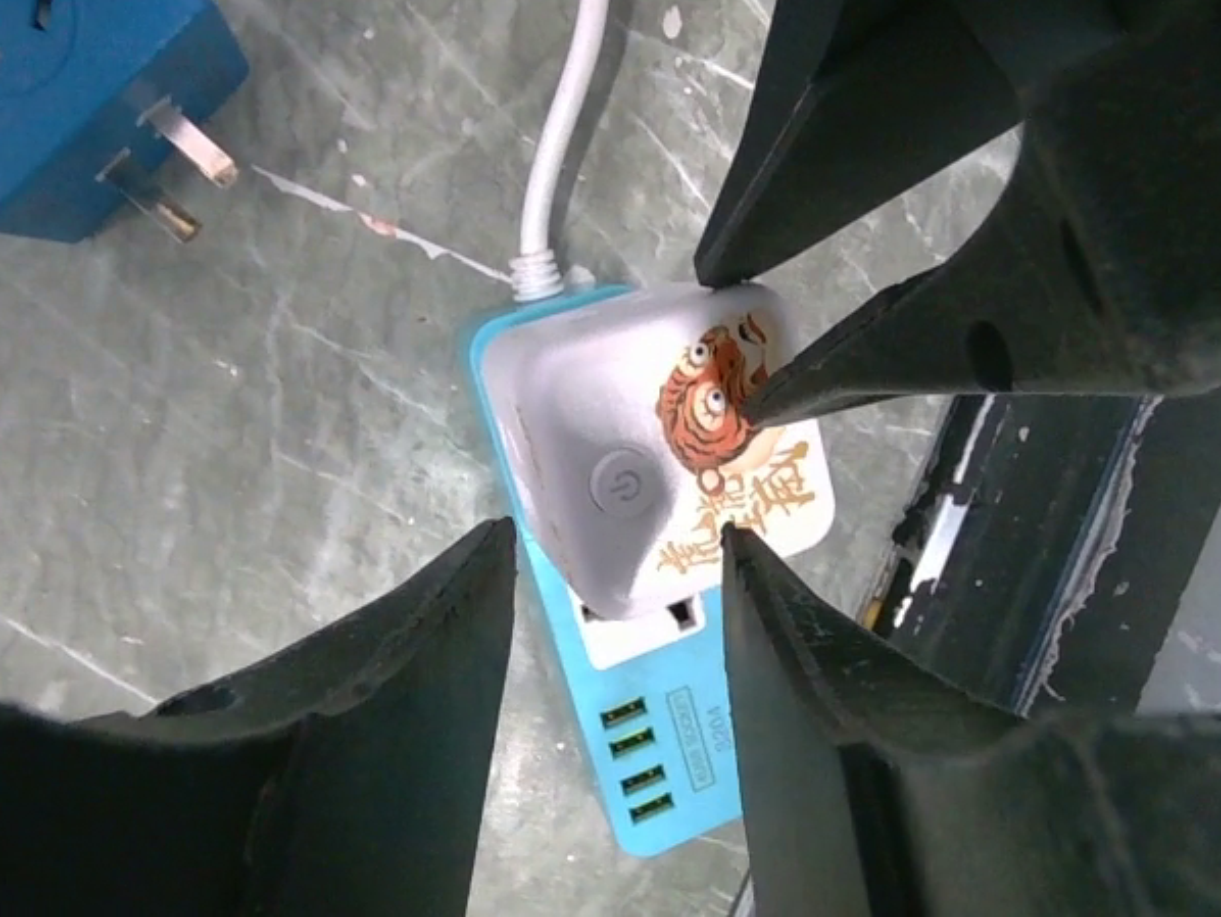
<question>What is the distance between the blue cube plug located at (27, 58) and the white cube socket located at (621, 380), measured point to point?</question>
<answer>11.9 centimeters</answer>
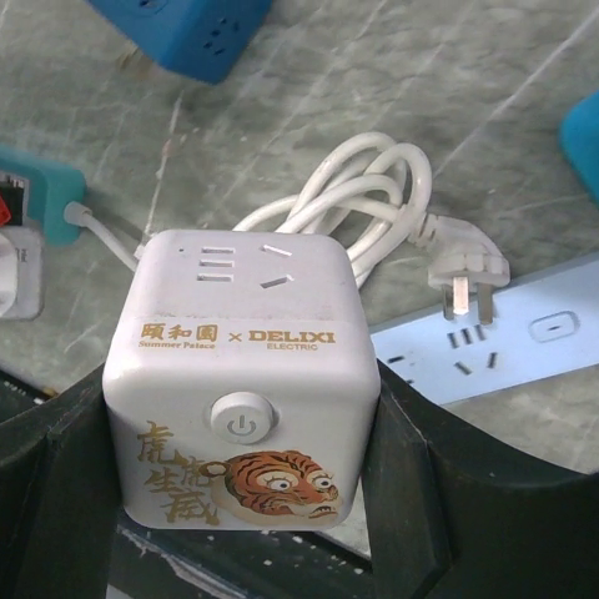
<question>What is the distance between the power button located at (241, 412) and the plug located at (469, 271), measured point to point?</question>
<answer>15.0 centimeters</answer>
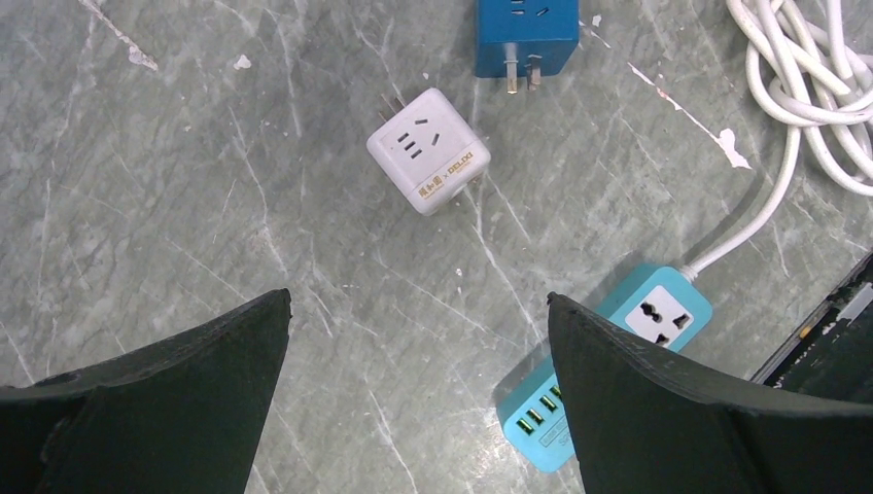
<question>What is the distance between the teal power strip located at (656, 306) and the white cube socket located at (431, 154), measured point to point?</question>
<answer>17.6 centimeters</answer>
